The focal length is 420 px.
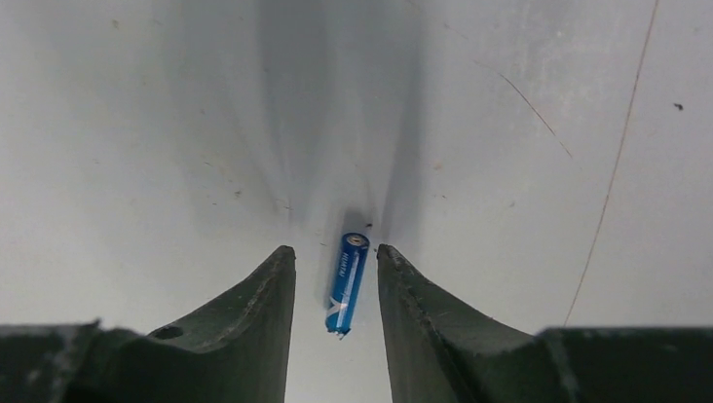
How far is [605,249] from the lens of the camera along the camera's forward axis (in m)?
0.143

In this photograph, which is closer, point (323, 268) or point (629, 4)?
point (629, 4)

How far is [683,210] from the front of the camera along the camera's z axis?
13.4cm

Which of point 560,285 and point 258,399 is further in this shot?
point 560,285

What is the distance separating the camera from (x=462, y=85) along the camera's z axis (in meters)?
0.125

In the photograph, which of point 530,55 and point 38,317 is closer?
point 530,55

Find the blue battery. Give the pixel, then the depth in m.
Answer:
(347,281), 0.154 m

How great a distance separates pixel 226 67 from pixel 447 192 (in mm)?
82

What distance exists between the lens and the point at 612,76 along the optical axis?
119mm

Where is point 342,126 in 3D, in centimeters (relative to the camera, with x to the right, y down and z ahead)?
(-0.5, -2.4, 13.5)

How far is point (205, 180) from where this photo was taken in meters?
0.150

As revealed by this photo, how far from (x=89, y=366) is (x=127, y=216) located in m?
0.148

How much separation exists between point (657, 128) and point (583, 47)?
0.109ft

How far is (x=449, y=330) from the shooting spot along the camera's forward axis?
0.246ft

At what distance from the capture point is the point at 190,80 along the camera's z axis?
0.440ft

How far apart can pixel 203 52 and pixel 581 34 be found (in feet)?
0.360

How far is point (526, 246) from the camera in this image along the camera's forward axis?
146mm

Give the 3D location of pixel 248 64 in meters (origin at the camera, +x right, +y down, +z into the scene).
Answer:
(-0.034, -0.043, 0.130)
